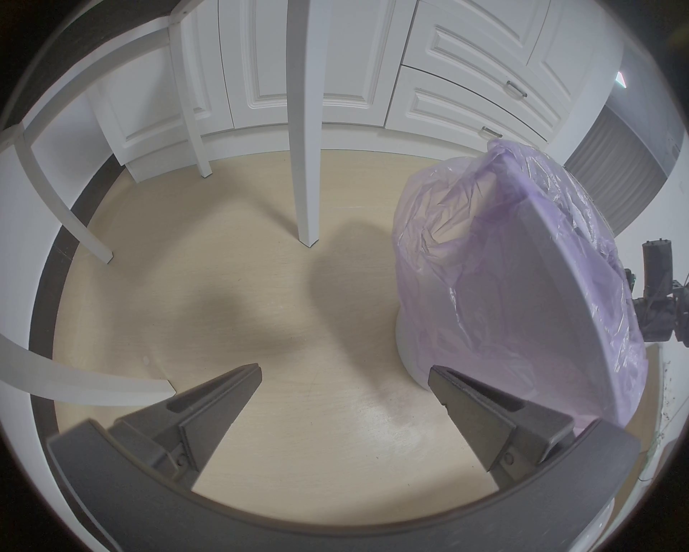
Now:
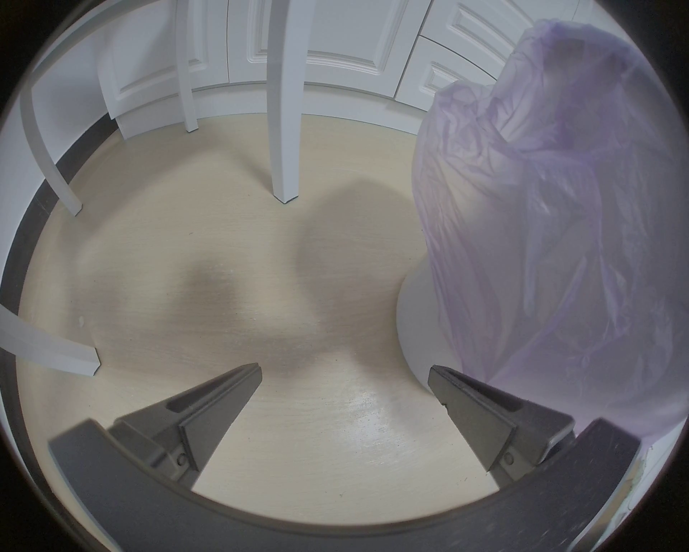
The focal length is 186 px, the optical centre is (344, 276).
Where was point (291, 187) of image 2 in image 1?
[313, 232]
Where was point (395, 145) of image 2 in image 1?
[389, 171]
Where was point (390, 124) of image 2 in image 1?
[382, 148]
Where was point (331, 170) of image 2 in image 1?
[340, 209]
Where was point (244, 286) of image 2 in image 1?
[293, 317]
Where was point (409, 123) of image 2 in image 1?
[400, 145]
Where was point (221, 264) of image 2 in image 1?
[272, 302]
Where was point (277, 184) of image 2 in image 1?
[302, 231]
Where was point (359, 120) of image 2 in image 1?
[355, 149]
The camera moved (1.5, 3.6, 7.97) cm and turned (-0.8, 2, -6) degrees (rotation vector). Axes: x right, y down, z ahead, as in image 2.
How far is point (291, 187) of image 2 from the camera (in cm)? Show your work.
Same point in image 1: (313, 232)
Lens distortion: too large to triangulate
Depth ≈ 22.0 cm
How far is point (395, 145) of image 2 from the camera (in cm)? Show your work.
Same point in image 1: (389, 171)
Lens distortion: too large to triangulate
Depth ≈ 39.0 cm
